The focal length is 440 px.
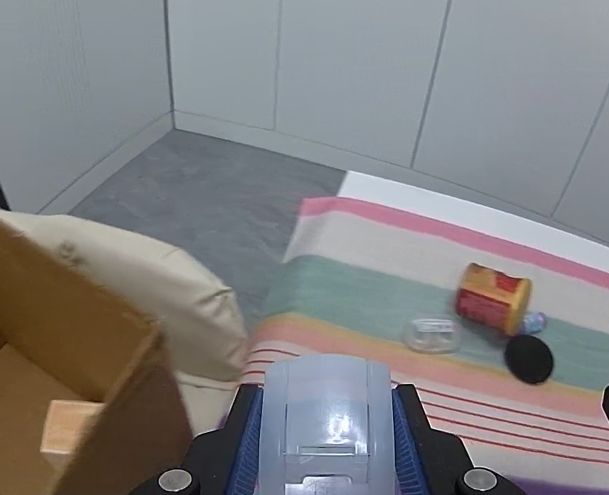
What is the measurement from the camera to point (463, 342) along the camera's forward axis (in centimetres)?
39.2

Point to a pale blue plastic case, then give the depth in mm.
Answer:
(326, 447), 105 mm

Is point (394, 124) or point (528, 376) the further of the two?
point (394, 124)

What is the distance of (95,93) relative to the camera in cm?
114.6

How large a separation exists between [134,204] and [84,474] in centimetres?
120.6

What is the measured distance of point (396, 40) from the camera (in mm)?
1074

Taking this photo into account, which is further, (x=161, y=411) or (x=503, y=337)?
(x=503, y=337)

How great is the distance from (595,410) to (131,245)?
0.466 meters

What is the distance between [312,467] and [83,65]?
128.5 cm

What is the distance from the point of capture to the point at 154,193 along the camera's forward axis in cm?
128.5

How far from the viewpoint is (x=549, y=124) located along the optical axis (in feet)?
3.363

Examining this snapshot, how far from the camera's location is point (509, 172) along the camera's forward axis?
1173 millimetres

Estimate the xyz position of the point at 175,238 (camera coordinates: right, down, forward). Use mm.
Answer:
(-352, -29, 1149)

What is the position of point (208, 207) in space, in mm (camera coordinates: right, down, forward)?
(-279, -118, 1244)

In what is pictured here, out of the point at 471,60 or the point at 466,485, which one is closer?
the point at 466,485

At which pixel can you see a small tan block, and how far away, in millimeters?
(68, 426), 292 millimeters

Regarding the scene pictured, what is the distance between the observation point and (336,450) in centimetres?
10.5

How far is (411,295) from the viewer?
1.415 feet

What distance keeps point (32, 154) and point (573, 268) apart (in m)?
1.235
